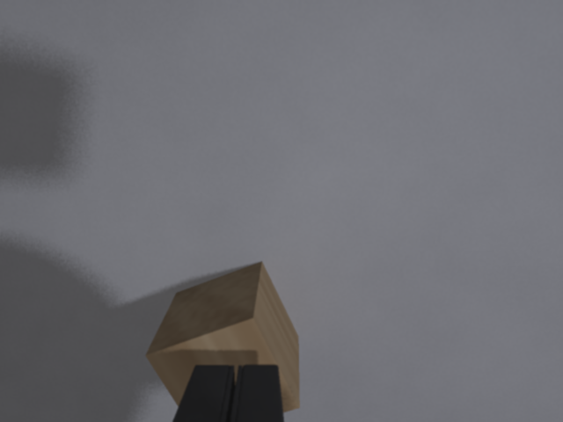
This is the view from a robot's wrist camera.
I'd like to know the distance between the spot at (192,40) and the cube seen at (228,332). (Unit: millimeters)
~69 mm.
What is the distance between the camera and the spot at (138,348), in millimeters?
~132 mm.
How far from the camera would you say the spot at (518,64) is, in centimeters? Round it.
~10 cm.
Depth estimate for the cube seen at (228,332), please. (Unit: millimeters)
~96 mm.
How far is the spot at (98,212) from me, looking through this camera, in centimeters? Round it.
~12 cm.
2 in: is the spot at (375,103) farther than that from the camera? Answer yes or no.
Yes.
